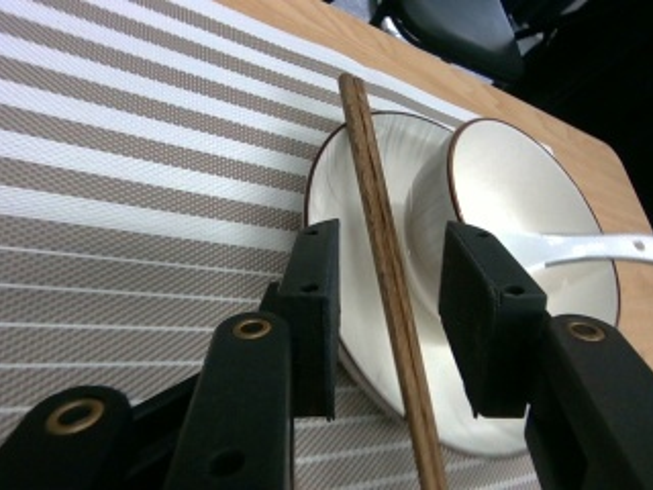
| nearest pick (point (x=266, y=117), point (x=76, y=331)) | Point (x=76, y=331). |
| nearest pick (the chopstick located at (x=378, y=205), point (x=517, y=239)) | The chopstick located at (x=378, y=205). |
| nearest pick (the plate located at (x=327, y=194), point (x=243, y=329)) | Point (x=243, y=329). |
